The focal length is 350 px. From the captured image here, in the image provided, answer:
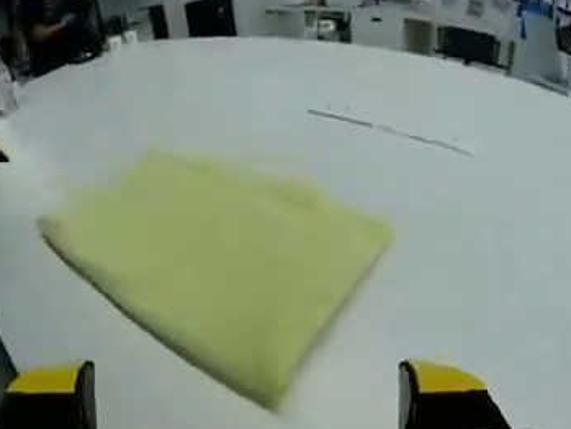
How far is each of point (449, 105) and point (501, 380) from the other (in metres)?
0.558

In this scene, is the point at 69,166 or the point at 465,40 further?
the point at 465,40

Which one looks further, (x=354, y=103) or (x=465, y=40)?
(x=465, y=40)

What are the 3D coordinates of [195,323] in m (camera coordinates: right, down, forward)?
(-0.073, 0.090, 0.269)

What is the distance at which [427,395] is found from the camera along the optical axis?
8.4 cm

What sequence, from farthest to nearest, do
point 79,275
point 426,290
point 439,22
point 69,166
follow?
1. point 439,22
2. point 69,166
3. point 79,275
4. point 426,290

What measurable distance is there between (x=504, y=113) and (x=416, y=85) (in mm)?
213

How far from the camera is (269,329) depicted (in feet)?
0.861

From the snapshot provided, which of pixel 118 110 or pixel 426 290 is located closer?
pixel 426 290

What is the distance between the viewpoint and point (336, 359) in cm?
24.0

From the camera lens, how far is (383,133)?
1.717 feet

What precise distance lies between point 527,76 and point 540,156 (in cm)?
175.0

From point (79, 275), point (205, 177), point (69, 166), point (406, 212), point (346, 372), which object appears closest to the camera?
point (346, 372)

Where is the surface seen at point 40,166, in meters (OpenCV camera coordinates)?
(-0.454, -0.092, 0.525)

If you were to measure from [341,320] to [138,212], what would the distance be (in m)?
0.267

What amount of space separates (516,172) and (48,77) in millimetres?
1799

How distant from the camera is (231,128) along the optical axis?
0.564m

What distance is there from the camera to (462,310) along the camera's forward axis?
0.865 ft

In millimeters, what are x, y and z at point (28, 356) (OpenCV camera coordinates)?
(-228, 131, 231)

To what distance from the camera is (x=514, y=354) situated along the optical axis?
22.1 cm

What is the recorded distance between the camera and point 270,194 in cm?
39.7

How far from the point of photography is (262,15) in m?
2.834

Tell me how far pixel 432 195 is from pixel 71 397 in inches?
15.87
